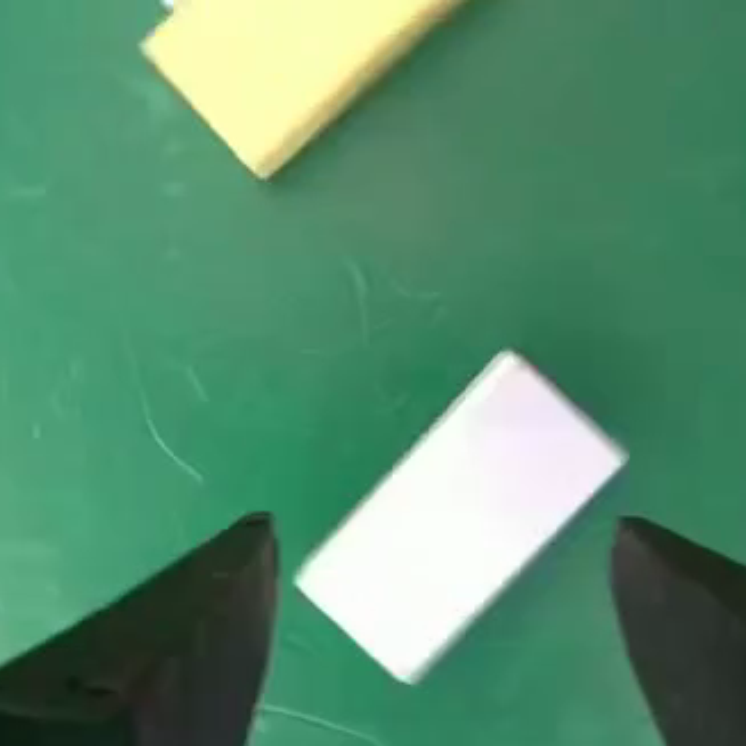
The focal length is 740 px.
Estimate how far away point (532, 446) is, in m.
0.134
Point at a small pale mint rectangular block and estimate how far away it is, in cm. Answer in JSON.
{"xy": [459, 514], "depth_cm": 13.6}
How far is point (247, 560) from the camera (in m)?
0.088
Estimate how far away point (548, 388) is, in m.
0.134
